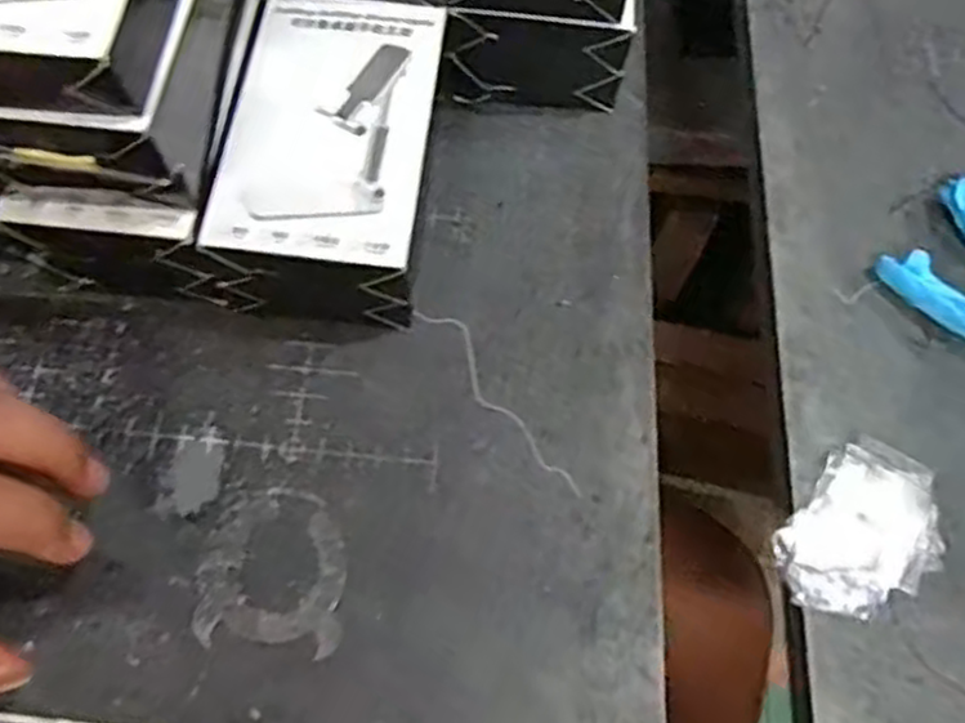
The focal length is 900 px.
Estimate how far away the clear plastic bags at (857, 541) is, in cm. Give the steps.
Edges: (859, 443), (859, 620)
Real span ≈ 5.8 cm
Apparent span = 620 - 443 = 177 px
Depth = focal length · real span / apparent span = 900 · 5.8 / 177 = 29.5 cm
